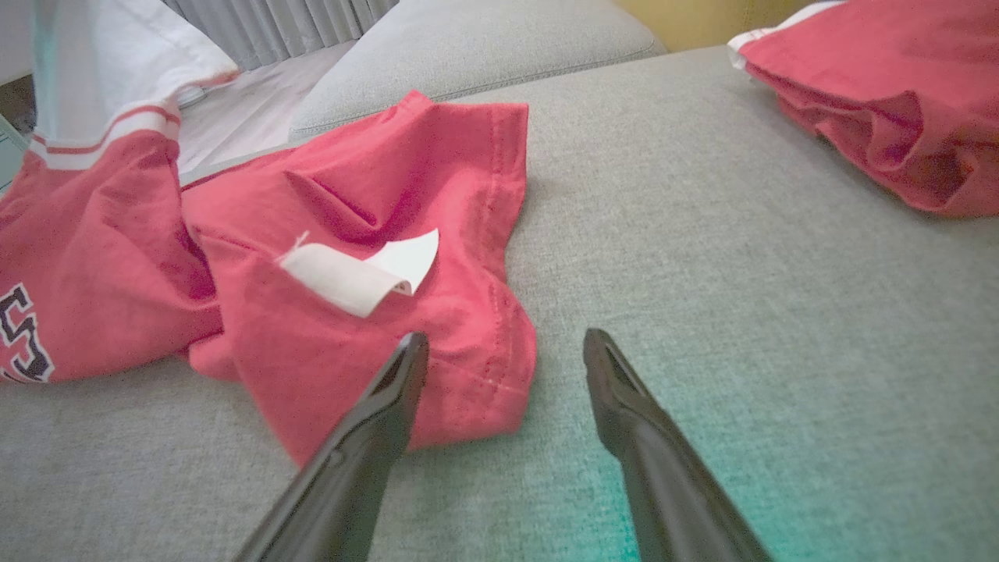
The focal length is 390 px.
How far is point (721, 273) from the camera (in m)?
0.135
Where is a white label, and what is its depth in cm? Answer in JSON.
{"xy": [352, 273], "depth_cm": 10.6}
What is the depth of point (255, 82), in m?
2.660
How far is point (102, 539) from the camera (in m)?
0.114
